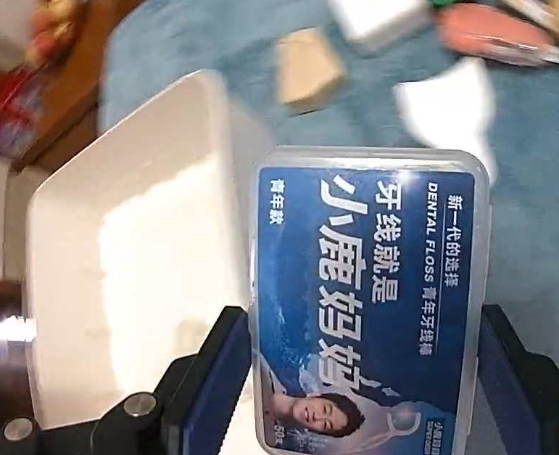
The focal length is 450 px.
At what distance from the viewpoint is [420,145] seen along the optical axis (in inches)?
10.60

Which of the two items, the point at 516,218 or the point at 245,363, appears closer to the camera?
the point at 245,363

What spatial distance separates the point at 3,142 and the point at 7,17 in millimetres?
420

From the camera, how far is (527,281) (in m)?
0.219

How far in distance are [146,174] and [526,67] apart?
30.6 cm

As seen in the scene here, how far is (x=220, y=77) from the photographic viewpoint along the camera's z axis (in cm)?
38.5

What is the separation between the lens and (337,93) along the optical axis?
0.308m

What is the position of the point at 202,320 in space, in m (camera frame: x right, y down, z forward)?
(-0.061, 0.072, 0.344)

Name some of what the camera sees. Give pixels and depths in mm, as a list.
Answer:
- dental floss box (367, 310): 101 mm
- white tray (125, 238): 416 mm

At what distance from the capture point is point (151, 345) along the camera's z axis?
1.229 ft

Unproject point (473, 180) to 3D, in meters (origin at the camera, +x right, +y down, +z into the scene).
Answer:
(0.042, -0.010, 0.091)

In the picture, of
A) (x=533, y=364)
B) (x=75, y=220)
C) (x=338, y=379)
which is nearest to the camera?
(x=533, y=364)

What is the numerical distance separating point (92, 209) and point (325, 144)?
24.6cm

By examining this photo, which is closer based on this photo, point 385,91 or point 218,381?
point 218,381

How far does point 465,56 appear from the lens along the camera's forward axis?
10.29 inches

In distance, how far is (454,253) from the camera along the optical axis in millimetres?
94

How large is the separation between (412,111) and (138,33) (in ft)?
1.250

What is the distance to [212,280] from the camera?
1.129 feet
